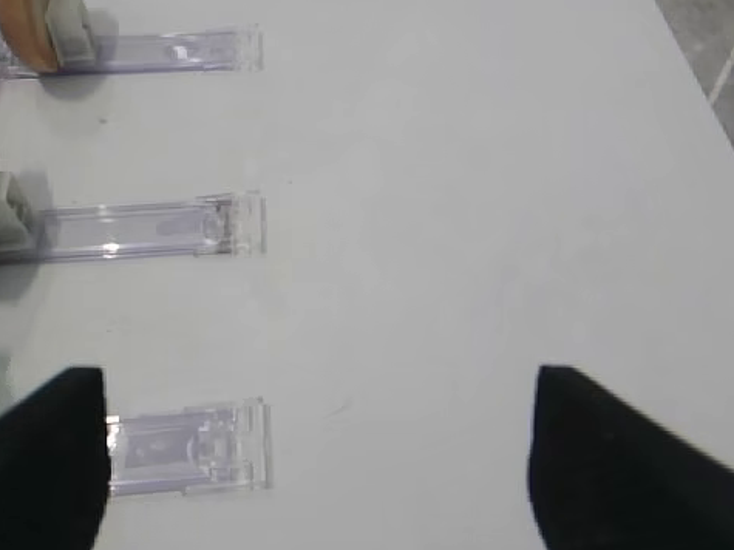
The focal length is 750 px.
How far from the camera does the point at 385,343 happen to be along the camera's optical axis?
1.197ft

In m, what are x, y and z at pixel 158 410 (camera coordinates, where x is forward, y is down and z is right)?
(0.341, 0.062, -0.095)

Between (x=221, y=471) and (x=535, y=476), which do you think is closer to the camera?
(x=535, y=476)

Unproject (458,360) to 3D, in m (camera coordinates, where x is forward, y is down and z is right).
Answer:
(0.361, 0.041, 0.043)

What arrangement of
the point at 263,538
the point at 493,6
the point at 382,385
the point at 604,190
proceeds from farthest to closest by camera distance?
the point at 493,6, the point at 604,190, the point at 382,385, the point at 263,538

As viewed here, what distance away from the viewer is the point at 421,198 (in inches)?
16.47

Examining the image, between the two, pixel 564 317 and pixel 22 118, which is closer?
pixel 564 317

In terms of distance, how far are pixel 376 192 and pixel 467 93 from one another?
0.099 m

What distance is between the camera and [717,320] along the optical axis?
14.95 inches

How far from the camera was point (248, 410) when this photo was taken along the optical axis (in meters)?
0.343

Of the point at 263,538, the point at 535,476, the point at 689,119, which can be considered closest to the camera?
the point at 535,476

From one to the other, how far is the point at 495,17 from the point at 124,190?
0.274 metres

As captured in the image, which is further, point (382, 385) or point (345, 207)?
point (345, 207)

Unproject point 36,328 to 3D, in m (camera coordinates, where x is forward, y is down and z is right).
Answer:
(0.363, 0.026, -0.162)

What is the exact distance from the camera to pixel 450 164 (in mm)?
433

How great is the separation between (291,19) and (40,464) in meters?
0.459

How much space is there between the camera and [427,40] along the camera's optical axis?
497 mm

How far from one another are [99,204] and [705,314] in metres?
0.318

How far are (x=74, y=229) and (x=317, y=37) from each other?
207mm

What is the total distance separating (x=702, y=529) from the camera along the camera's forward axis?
0.075 metres

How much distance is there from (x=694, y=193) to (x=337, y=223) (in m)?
0.196

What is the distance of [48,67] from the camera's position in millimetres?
439

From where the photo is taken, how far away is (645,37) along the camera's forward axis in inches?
19.84
